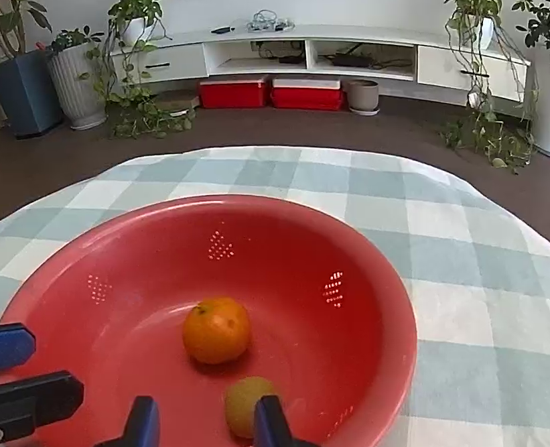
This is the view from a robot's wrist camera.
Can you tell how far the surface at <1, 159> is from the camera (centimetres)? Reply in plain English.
In camera coordinates, the surface at <1, 159> has a depth of 201.9 cm.
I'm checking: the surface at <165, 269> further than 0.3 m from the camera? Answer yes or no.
No.
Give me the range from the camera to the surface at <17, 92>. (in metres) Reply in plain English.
Seen from the camera, the surface at <17, 92> lies at a depth of 2.033 m.
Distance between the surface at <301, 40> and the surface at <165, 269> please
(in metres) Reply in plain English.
A straight line from the surface at <301, 40> to the surface at <165, 269> would be 1.943 m long.
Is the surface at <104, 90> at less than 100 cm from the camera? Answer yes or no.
No.
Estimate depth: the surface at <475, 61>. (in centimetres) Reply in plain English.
From where the picture was taken, the surface at <475, 61> is about 153.0 cm away.
